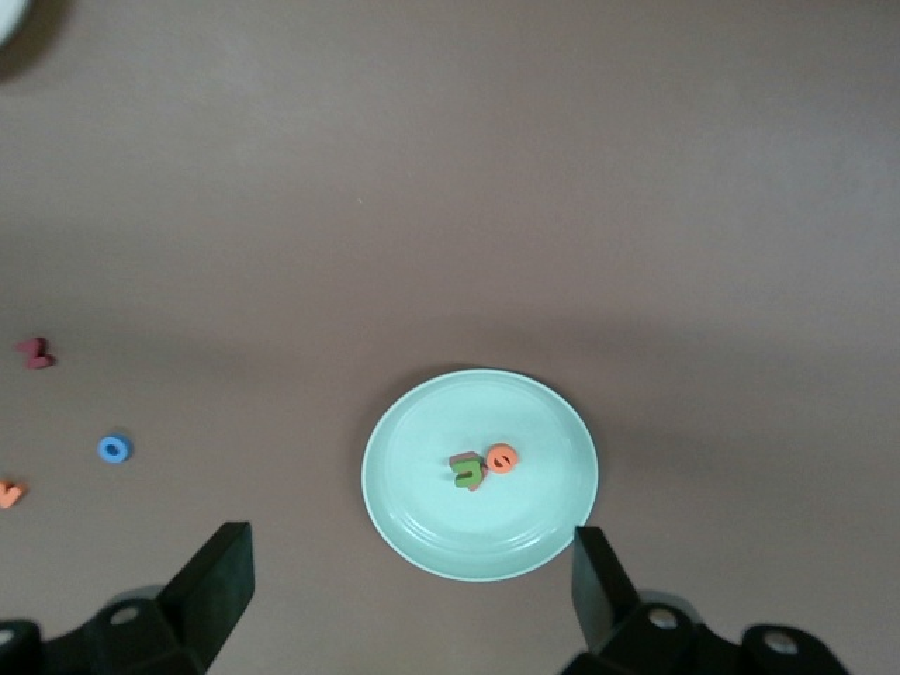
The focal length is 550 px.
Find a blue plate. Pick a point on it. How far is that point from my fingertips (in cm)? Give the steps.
Where the fingertips would meet: pixel (417, 537), depth ≈ 16.4 cm
Blue plate: pixel (495, 533), depth ≈ 49.6 cm
Forward = object depth - fingertip depth = 49.6 - 16.4 = 33.2 cm
Right of the fingertips ≈ 4.9 cm
Down from the fingertips ≈ 11.7 cm
Total distance = sqrt(forward^2 + right^2 + down^2) = sqrt(33.2^2 + 4.9^2 + 11.7^2) = 35.5 cm
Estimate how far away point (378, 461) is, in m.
0.467
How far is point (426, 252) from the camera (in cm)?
43.5
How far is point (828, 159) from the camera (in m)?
0.411
